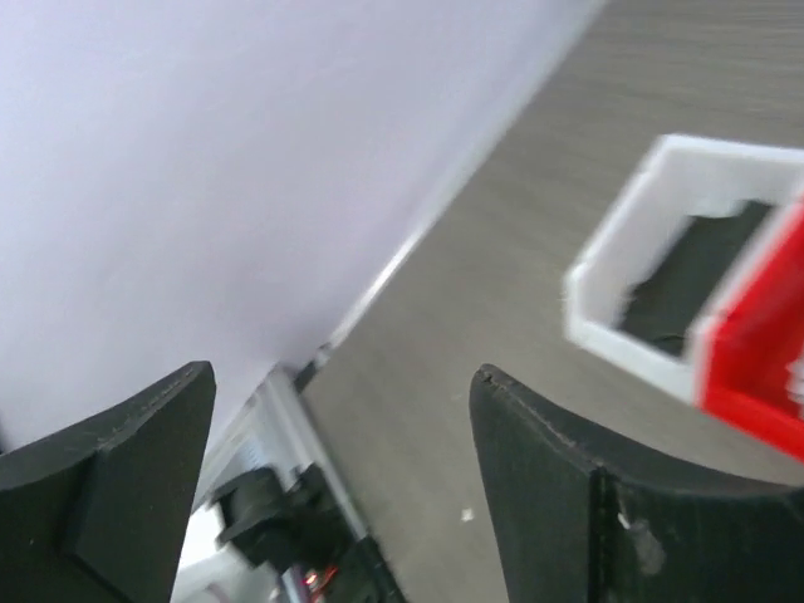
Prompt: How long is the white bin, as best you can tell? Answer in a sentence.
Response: Judging from the image, the white bin is about 18.5cm long.

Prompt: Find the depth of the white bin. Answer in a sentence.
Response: The white bin sits 44.1cm from the camera.

